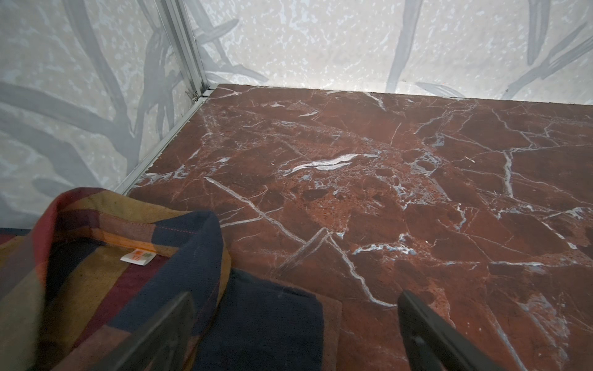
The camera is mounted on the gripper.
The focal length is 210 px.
Question: quick check: the collar at pixel <192, 244> left or right of the tool tip
Answer: Left.

Question: Current distance from fingertips to the little white tag at pixel <136, 257>? Use centimeters. Roughly is fine. Don't use digits.
Answer: Fourteen centimetres.

Question: To get my fingers lined up with the brown plaid shirt at pixel <96, 273>, which way and how far do I move sideways? Use centimeters. Roughly is fine. Don't use digits.
Answer: Left fourteen centimetres.

